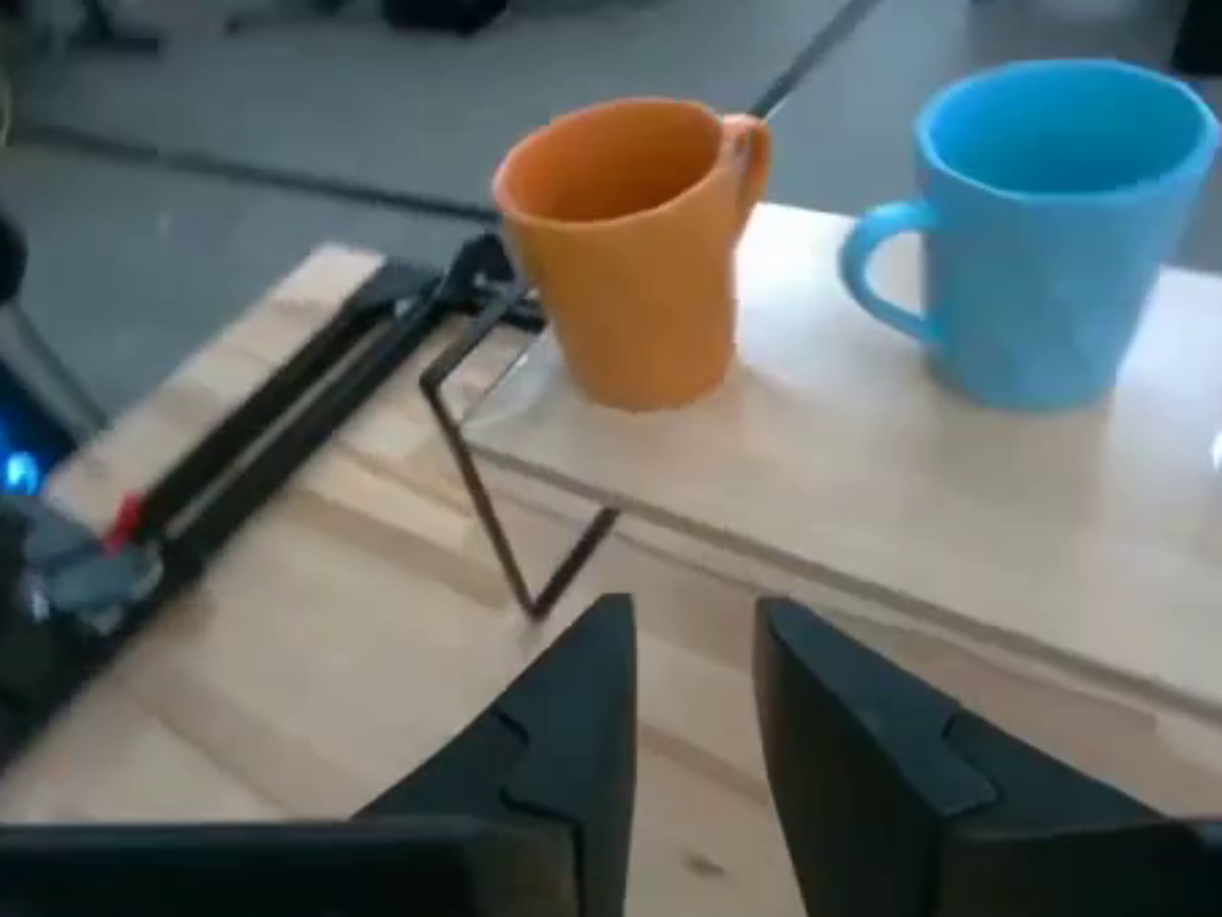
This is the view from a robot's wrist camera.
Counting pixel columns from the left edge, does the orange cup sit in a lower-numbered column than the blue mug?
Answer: Yes.
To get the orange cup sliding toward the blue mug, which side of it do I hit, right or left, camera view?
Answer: Left.
